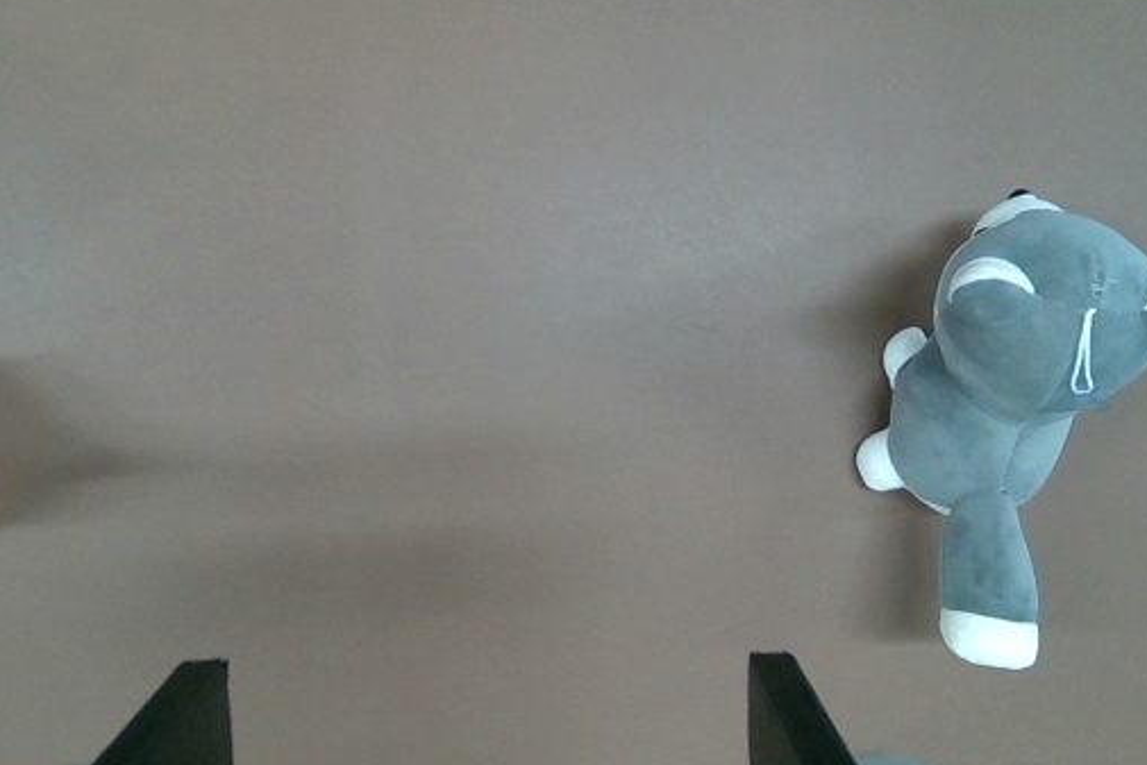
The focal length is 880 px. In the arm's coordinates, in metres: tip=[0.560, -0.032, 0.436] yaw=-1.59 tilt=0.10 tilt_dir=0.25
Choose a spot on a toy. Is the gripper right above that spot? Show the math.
Toy: pixel (1055, 312)
Where the gripper would land: (545, 427)
Offset right in the picture ~ 0.267 m
Offset up in the picture ~ 0.071 m
Picture right, in the arm's axes = (cos(yaw), sin(yaw)) = (cos(-1.59), sin(-1.59)) = (-0.019, -1.000)
Picture up, in the arm's axes = (-sin(yaw), cos(yaw)) = (1.000, -0.019)
Move = offset right * picture right + offset up * picture up = 0.267 * (-0.019, -1.000) + 0.071 * (1.000, -0.019) = (0.066, -0.268) m
Goal = tip + move = (0.560, -0.032) + (0.066, -0.268) = (0.626, -0.300) m
Length of the move = sqrt(0.066**2 + (-0.268)**2) = 0.276 m
Lined up (within 0.02 m)? 0.276 >= 0.02, so no
